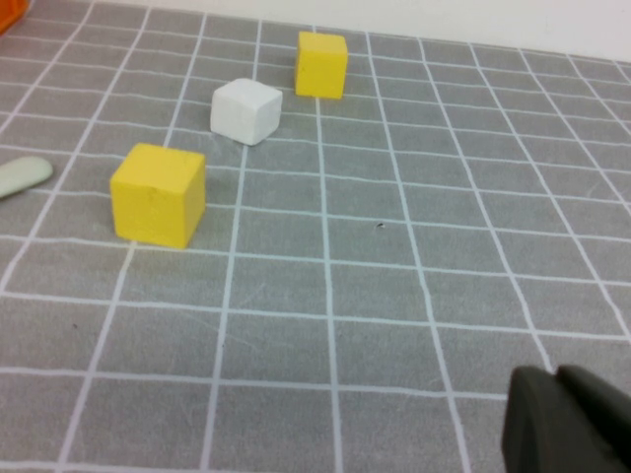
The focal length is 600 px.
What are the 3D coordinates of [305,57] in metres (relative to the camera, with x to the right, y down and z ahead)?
(-0.007, -0.157, 0.490)

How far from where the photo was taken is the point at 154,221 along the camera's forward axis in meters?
0.33

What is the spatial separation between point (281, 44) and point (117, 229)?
319 millimetres

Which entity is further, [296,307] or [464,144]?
[464,144]

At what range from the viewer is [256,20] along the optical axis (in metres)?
0.62

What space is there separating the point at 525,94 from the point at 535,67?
7.6 centimetres

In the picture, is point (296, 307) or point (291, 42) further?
point (291, 42)

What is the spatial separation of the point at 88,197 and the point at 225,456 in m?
0.20

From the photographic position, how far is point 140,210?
329 mm

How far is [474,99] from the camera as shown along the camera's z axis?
0.55 meters

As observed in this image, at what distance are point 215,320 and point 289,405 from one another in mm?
62

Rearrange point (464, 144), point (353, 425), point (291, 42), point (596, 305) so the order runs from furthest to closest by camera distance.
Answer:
point (291, 42) > point (464, 144) > point (596, 305) > point (353, 425)

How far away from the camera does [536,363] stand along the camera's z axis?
0.32 meters

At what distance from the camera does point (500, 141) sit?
0.50m

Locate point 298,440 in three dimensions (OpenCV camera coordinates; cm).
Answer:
(-0.7, 8.3, 26.1)

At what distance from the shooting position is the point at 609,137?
1.752 feet

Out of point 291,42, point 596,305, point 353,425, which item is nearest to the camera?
point 353,425

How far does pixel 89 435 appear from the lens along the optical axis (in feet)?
0.82

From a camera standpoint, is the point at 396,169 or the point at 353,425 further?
the point at 396,169

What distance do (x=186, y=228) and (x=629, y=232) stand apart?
30.6cm

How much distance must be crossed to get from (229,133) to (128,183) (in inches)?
5.36

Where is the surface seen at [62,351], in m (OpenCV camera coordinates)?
(-0.116, 0.047, 0.279)

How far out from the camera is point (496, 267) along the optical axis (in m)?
0.37
